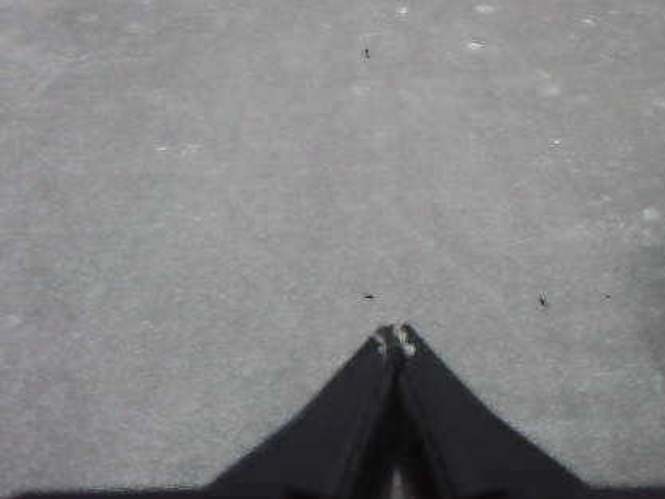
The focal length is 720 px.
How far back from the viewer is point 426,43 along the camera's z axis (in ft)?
1.672

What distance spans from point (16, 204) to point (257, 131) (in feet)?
0.424

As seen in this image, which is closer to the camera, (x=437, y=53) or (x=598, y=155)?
(x=598, y=155)

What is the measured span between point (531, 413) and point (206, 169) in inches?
8.46

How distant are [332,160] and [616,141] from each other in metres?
0.162

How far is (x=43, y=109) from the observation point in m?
0.444

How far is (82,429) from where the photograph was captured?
262 millimetres

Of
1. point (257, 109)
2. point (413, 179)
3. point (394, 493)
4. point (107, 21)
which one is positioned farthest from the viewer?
point (107, 21)

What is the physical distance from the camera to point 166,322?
301mm

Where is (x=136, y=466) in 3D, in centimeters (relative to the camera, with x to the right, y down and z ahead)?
(-6.4, 7.1, 25.0)

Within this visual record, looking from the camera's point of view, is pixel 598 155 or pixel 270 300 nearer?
pixel 270 300

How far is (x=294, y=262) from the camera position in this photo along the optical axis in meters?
0.327

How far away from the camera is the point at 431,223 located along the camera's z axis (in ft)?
1.134

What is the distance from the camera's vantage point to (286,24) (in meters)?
0.541

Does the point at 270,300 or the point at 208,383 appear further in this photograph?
the point at 270,300

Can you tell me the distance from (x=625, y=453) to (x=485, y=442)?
0.180 metres

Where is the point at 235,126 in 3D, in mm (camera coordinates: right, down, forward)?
(-56, -71, 423)

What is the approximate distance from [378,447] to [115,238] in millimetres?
263

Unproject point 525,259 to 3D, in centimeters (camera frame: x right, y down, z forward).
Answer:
(8.7, 0.5, 32.3)

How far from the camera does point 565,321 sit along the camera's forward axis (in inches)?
11.48

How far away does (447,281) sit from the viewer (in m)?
0.314

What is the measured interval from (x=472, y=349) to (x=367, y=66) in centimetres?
26.1

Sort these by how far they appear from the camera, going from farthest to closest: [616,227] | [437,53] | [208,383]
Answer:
[437,53], [616,227], [208,383]
